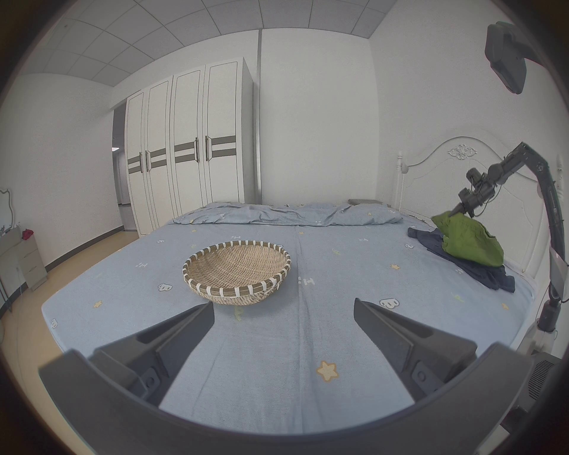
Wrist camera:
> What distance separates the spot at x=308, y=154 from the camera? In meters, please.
1.76
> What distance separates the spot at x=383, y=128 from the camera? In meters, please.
1.48
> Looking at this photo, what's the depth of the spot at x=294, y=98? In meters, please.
1.54
